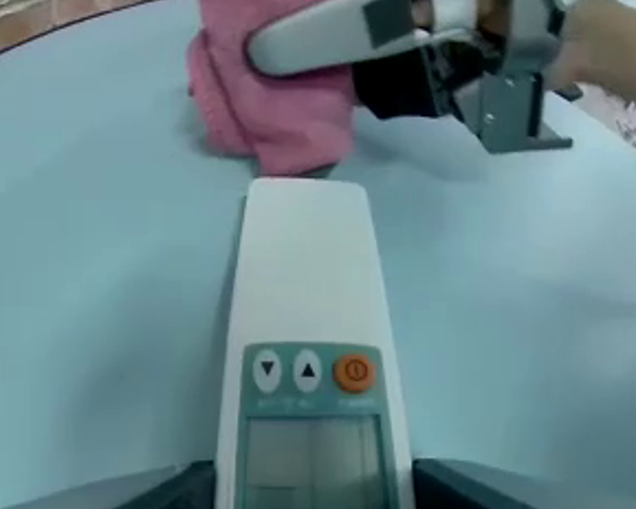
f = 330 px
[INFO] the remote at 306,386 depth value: 9.1 cm
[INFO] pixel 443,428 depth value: 11.2 cm
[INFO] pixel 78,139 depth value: 19.4 cm
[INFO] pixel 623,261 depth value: 20.2 cm
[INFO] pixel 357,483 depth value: 7.5 cm
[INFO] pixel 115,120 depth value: 21.2 cm
